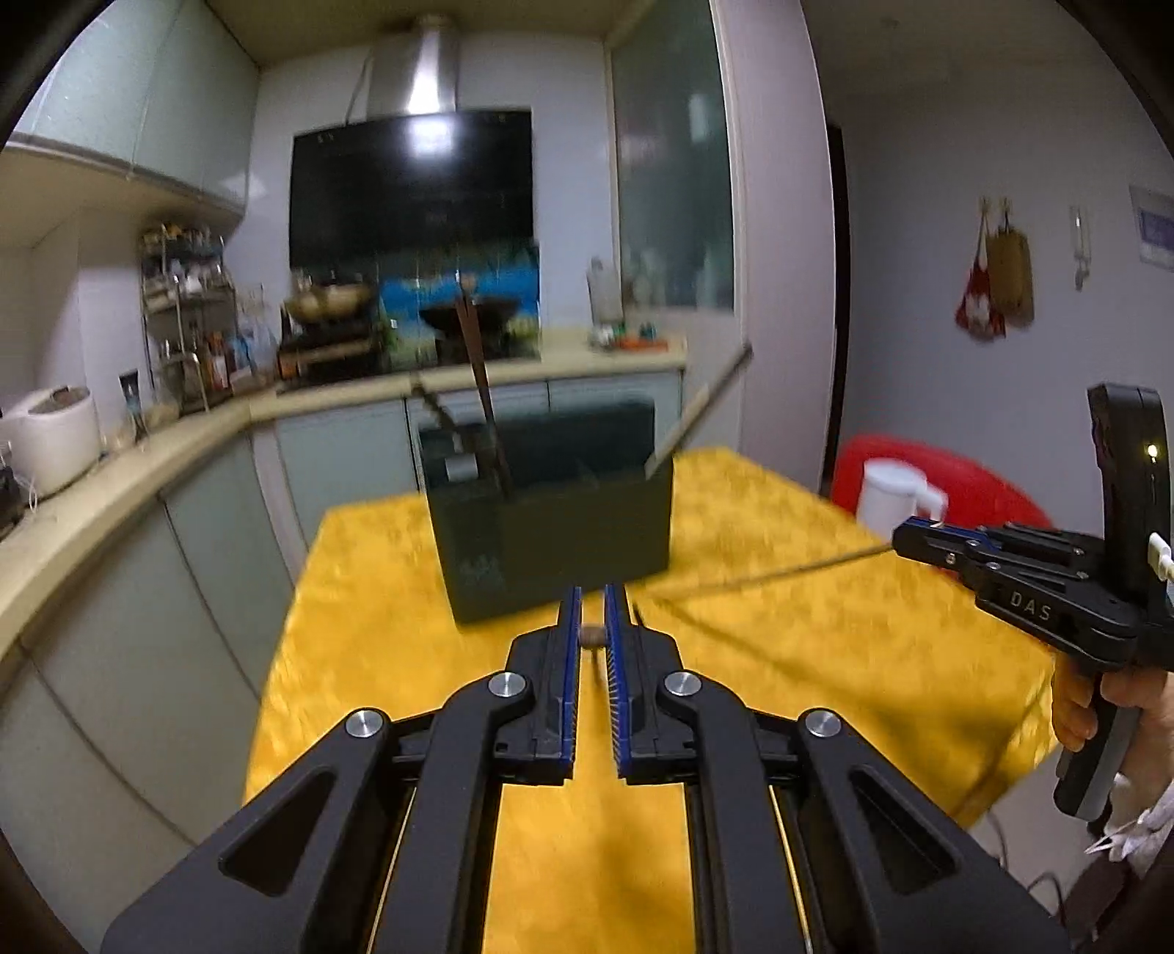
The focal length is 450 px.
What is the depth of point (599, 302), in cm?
154.9
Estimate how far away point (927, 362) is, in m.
1.602
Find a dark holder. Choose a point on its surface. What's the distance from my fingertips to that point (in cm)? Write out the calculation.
Where the fingertips would meet: at (585, 606), depth ≈ 13.1 cm
Dark holder: at (585, 518), depth ≈ 37.5 cm
Ahead = object depth - fingertip depth = 37.5 - 13.1 = 24.4 cm
Right of the fingertips ≈ -0.1 cm
Down from the fingertips ≈ -1.0 cm
Straight-line distance = √(ahead² + right² + down²) = √(24.4² + (-0.1)² + (-1.0)²) = 24.4 cm
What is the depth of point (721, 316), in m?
1.014
